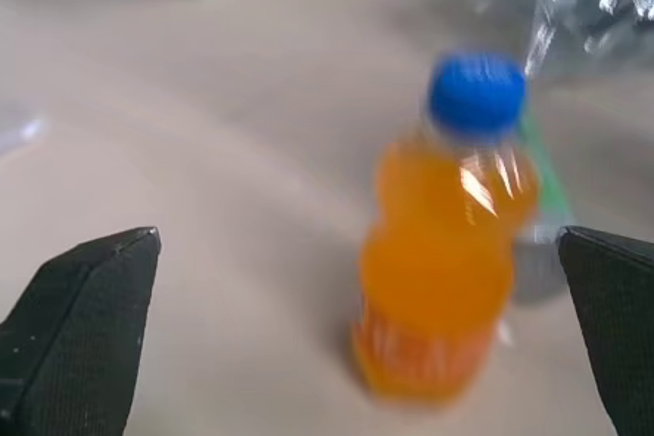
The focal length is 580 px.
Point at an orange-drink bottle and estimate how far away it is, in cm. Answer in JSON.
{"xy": [457, 183], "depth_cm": 16.2}
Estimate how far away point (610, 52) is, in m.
0.452
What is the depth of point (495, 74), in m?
0.151
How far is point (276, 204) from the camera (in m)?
0.334
